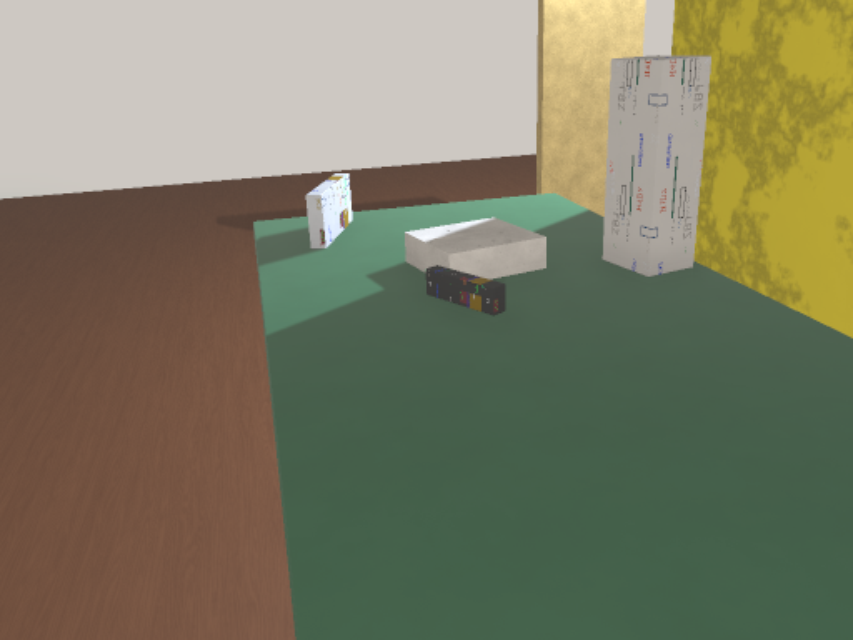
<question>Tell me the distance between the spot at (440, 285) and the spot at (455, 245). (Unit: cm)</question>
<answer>8.8</answer>
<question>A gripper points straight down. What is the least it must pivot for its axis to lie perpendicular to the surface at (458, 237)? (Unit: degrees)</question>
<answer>0</answer>
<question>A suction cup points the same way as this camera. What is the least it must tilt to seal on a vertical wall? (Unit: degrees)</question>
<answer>21</answer>
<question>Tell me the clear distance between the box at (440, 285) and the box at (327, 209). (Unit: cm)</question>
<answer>27.1</answer>
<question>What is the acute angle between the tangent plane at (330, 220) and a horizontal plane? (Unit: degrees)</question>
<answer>89</answer>
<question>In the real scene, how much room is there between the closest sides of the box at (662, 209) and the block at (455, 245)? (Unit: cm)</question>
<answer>8.4</answer>
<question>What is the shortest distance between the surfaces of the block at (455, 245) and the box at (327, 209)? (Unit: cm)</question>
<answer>14.9</answer>
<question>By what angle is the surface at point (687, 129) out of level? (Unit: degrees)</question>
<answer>90</answer>
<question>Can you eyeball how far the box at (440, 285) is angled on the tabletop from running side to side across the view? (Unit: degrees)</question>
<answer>47</answer>
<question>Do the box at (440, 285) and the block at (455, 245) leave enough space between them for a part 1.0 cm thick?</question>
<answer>Yes.</answer>
